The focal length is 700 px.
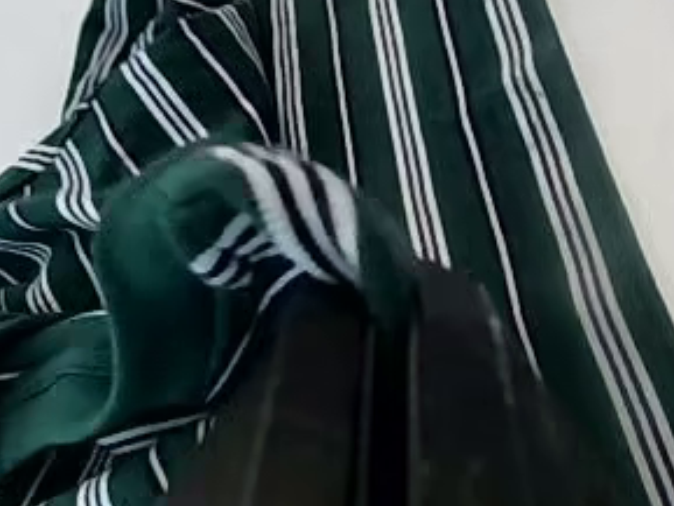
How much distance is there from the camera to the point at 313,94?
0.214 meters

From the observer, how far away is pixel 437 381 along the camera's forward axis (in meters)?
0.064

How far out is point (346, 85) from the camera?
211 millimetres

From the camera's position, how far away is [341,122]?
0.673 ft

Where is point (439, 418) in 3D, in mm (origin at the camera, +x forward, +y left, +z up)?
(61, -9, -14)

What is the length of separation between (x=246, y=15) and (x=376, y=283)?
0.623 feet

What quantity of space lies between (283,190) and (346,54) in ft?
0.493

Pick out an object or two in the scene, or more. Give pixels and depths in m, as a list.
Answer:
- cloth (274,213): 0.077 m

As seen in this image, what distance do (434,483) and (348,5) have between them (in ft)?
0.643

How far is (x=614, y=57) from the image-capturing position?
0.583ft

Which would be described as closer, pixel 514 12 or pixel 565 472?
pixel 565 472

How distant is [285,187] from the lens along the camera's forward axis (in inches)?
3.05

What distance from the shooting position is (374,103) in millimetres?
204

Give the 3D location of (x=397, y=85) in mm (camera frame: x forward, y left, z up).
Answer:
(203, -18, 49)

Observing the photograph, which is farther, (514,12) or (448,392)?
(514,12)

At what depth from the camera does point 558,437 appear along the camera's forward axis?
62 millimetres

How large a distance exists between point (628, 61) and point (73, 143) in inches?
6.77
